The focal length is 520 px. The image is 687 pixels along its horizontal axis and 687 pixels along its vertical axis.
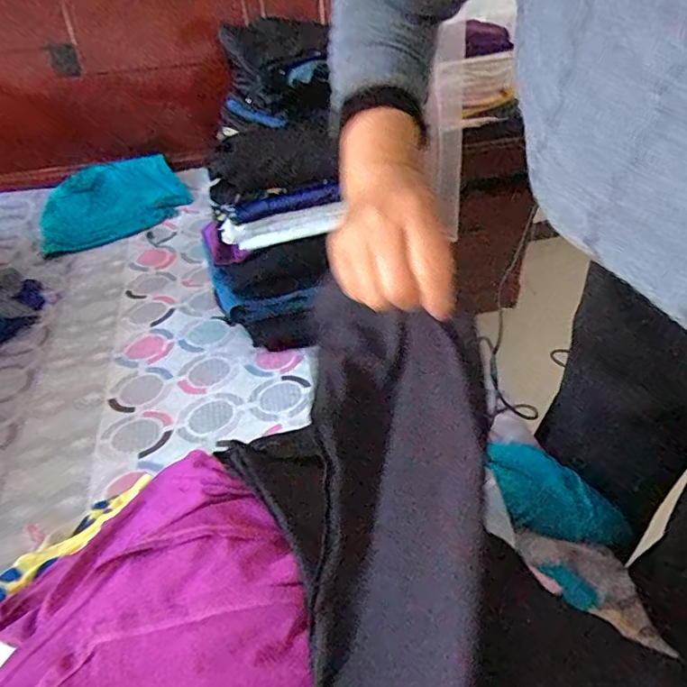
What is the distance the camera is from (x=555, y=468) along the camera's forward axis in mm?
689

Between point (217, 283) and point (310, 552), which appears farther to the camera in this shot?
point (217, 283)

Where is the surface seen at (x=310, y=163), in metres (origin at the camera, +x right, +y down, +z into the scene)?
(-0.057, -0.310, 0.898)

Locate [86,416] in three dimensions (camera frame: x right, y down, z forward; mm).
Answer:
(-403, 115, 817)

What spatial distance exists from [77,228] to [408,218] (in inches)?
45.99

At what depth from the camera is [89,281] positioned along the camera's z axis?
1.10m

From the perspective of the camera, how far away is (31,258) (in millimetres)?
1195

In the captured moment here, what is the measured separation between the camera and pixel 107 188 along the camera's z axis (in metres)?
1.28

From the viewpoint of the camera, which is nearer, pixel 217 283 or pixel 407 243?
pixel 407 243

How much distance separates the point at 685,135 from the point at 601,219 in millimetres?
47

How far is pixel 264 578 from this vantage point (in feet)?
1.52

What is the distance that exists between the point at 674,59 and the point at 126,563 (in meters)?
0.54

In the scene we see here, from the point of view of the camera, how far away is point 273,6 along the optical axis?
3.689ft

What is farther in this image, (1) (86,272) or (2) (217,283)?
(1) (86,272)

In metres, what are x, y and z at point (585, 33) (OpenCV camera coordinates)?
(0.095, -0.121, 0.204)

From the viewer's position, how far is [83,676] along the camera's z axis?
0.42m

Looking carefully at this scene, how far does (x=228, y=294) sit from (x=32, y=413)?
366 mm

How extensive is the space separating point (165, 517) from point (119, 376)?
0.42 m

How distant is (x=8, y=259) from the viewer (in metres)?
1.20

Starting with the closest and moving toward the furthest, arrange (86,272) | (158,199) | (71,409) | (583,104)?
1. (583,104)
2. (71,409)
3. (86,272)
4. (158,199)

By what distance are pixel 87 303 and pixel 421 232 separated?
0.94m

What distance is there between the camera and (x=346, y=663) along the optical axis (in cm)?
37.6

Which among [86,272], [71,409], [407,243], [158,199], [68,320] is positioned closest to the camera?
[407,243]
